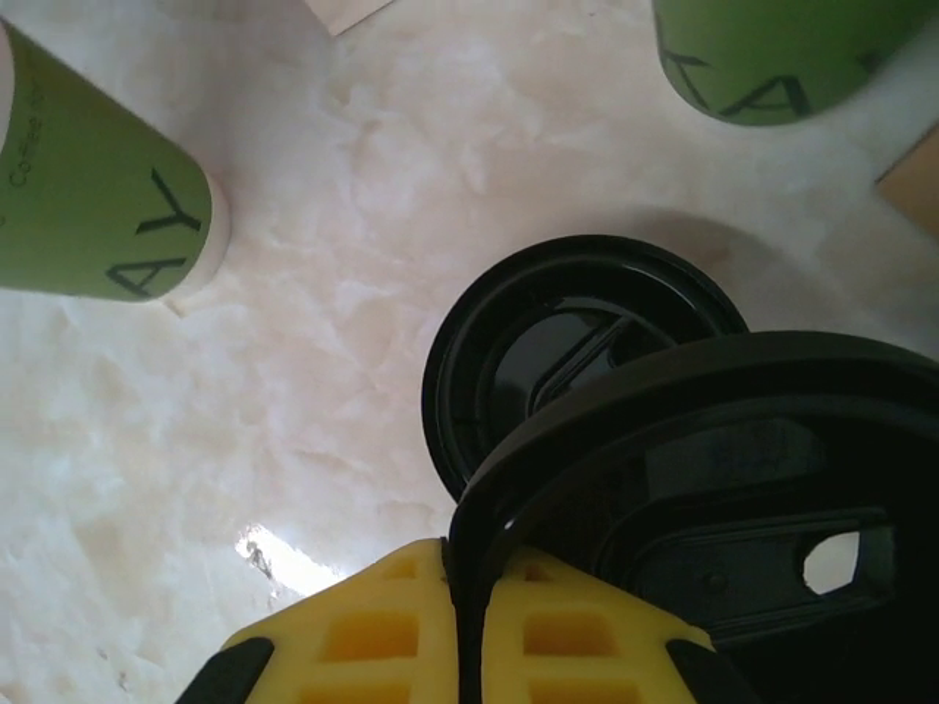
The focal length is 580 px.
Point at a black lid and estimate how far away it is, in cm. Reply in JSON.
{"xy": [575, 307], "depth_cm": 17.2}
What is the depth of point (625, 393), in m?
0.072
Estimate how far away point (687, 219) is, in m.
0.185
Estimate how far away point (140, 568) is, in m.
0.234
